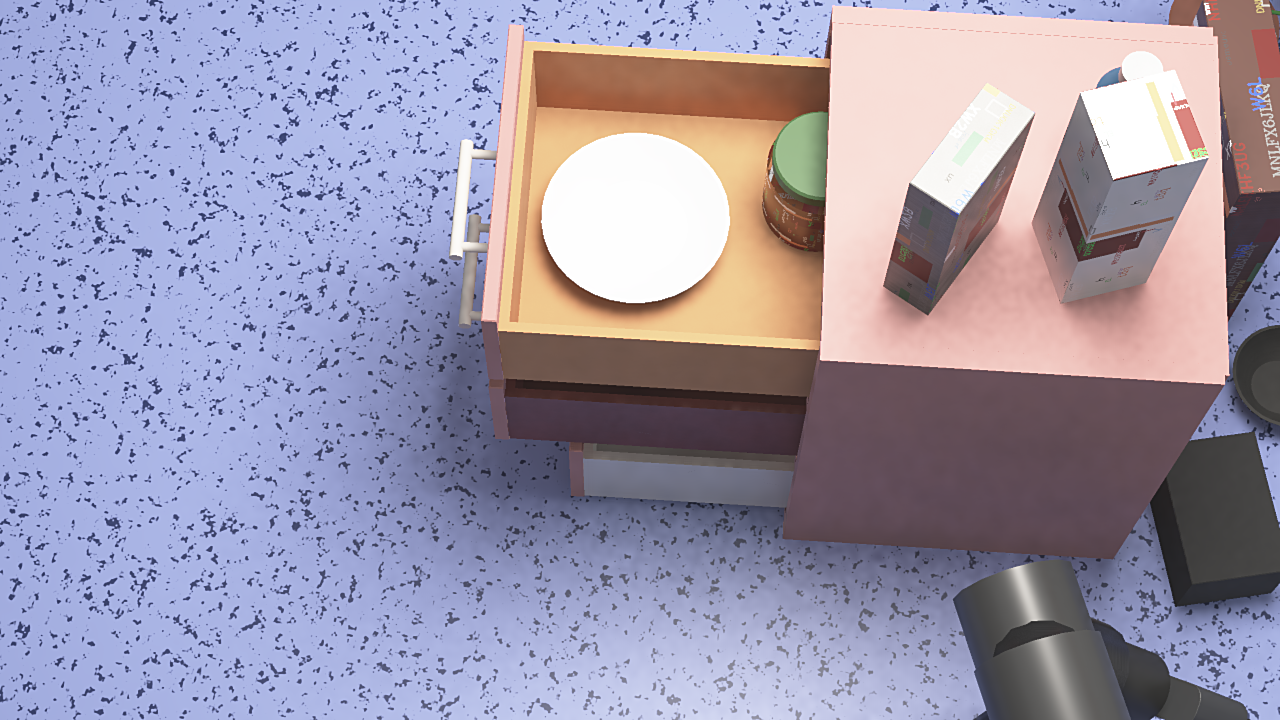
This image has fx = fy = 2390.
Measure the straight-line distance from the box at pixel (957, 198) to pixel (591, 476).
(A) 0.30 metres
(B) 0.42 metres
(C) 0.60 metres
(C)
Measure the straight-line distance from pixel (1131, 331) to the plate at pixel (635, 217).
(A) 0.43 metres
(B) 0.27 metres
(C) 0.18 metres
(A)
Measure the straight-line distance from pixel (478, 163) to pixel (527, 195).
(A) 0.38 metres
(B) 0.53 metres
(A)
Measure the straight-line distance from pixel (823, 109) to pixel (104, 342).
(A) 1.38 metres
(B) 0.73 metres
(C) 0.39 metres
(B)
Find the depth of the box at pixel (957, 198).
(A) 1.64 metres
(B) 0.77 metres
(A)
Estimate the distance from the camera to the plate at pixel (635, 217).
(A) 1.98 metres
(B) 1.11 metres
(A)
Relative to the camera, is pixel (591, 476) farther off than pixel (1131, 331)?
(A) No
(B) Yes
(B)
